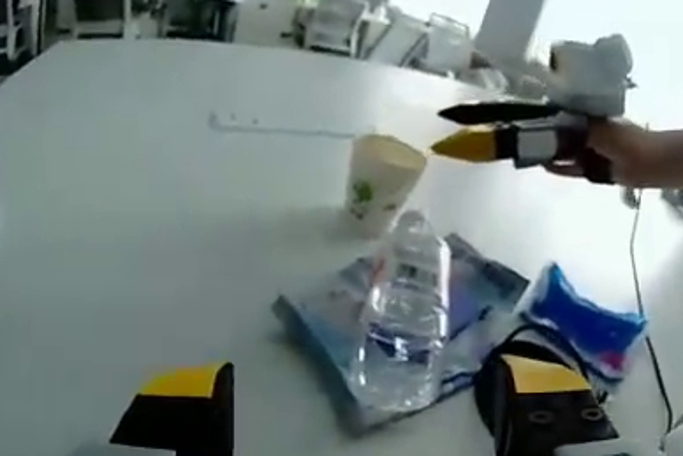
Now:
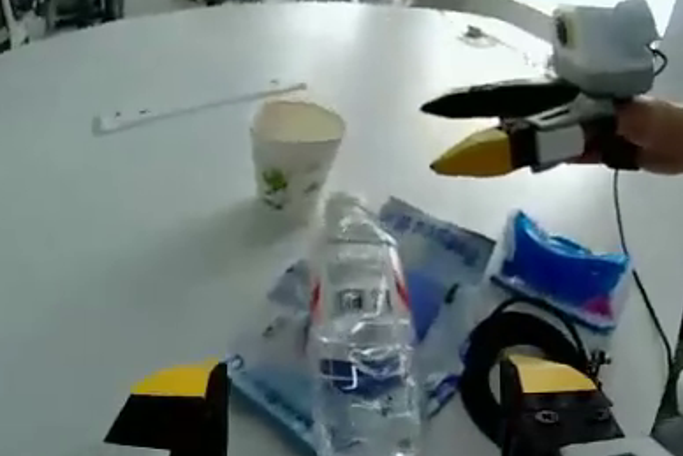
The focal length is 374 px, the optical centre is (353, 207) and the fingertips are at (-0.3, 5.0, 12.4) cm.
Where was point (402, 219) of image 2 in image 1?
[458, 251]
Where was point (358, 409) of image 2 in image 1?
[389, 371]
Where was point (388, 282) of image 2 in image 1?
[437, 270]
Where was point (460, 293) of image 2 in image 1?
[491, 314]
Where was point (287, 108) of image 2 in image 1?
[382, 140]
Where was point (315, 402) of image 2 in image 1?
[355, 355]
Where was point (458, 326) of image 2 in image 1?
[483, 337]
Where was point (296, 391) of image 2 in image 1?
[341, 343]
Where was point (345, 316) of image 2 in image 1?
[396, 291]
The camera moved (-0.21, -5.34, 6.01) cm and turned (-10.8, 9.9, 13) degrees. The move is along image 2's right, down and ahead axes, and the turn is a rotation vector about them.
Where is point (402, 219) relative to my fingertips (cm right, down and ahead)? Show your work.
Same point in image 1: (458, 251)
Lens distortion: small
With the camera's turn undone = (458, 251) rotated by (10.8, -9.9, -13) degrees = (390, 164)
Shift in y = 164 - 219 = -55 px
Pixels from centre = 164 - 207 = -43 px
Depth = (focal length × move down - pixels from centre × move ahead) / shift = (374 × (-5.34) - (-43) × 6.01) / (-55) = (-1997.16 - (-258.43)) / (-55) = -1738.73 / (-55) = 31.6 cm
Right of the camera = (x - centre x) × depth / focal length = (402 - 353) × 31.6 / 374 = 4.1 cm
Down from the camera = (y - centre y) × depth / focal length = (219 - 207) × 31.6 / 374 = 1.0 cm
From the fingertips = (right, down, depth) - fingertips = (4.1, 1.0, 31.6) - (-0.3, 5.0, 12.4) = (4.4, -4.0, 19.2) cm
If I closed now, would that point be between the fingertips? no
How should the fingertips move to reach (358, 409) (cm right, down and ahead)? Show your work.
Same point in image 1: (389, 371)
Lens distortion: too large to triangulate
Depth by eye ≈ 16.0 cm
Right of the camera ≈ 0.2 cm
Down from the camera ≈ 9.6 cm
From the fingertips = (right, down, depth) - fingertips = (0.2, 9.6, 16.0) - (-0.3, 5.0, 12.4) = (0.5, 4.6, 3.6) cm
If I closed now, would that point be between the fingertips? no
